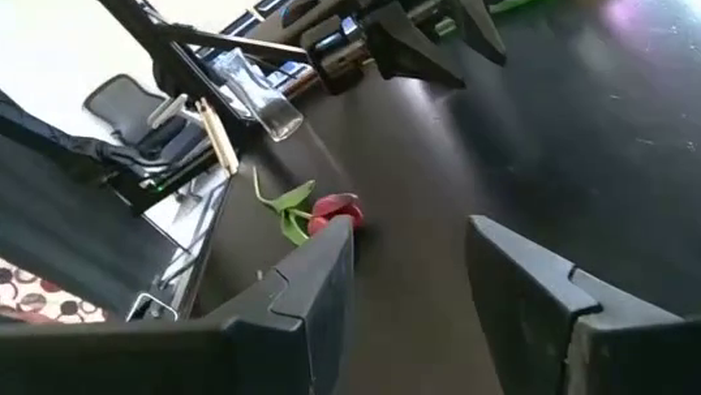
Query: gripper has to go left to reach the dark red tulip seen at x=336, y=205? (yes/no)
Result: yes
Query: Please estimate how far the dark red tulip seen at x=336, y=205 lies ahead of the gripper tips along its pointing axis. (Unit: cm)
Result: 22.4 centimetres
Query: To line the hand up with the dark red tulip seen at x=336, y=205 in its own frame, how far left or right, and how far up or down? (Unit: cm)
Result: left by 4.7 centimetres, down by 10.4 centimetres
